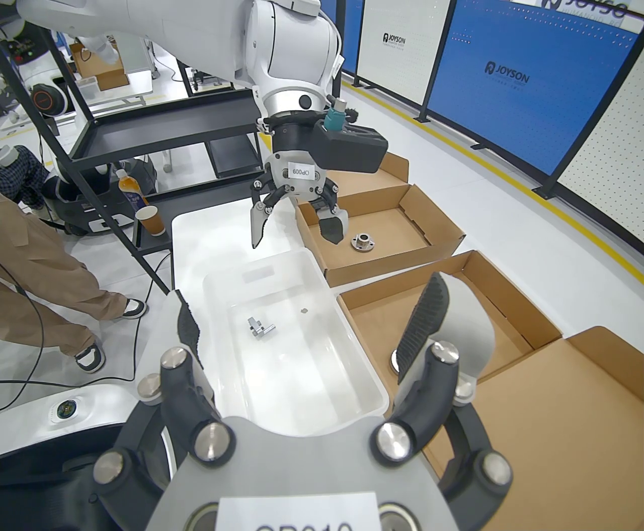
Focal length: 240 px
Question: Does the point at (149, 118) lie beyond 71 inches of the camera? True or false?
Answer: False

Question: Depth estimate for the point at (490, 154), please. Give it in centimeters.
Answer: 204.0

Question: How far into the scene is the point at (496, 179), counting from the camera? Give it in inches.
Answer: 70.8

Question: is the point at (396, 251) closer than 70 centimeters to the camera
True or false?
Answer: True

